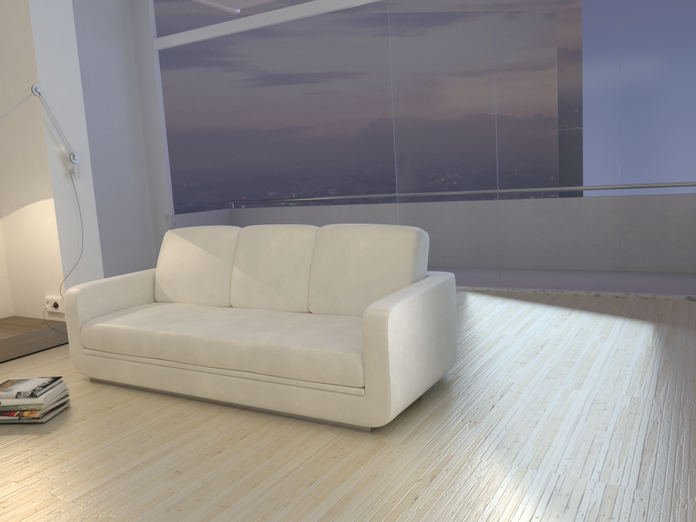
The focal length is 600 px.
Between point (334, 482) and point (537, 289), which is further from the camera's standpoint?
point (537, 289)

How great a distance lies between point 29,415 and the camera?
2.95 m

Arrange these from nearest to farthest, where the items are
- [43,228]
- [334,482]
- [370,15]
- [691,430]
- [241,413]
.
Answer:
[334,482] < [691,430] < [241,413] < [43,228] < [370,15]

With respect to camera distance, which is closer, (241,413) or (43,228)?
(241,413)

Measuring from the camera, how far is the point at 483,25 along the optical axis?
5217 millimetres

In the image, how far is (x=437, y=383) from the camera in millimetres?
3209

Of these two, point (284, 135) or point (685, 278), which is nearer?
point (685, 278)

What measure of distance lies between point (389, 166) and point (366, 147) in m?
0.54

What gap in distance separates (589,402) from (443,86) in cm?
349

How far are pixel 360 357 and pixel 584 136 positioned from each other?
10.9 ft

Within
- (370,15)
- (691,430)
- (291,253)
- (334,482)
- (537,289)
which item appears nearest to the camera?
(334,482)

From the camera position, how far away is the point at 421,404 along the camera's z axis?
2.93 m

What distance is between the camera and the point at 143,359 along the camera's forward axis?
130 inches

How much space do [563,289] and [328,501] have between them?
371 centimetres

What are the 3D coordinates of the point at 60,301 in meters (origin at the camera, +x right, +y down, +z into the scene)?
(-2.15, 0.30, 4.51)

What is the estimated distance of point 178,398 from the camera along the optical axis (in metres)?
3.22

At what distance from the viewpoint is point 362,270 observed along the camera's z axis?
319 cm

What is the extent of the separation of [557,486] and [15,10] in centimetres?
458

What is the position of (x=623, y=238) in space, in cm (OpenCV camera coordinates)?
(225, -19, 491)

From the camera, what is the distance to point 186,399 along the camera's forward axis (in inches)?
126

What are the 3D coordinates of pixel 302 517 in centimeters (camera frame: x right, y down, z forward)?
(-15, 86, 201)

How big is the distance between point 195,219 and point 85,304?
4324 mm

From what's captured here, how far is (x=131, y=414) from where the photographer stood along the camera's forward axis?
3.02 m
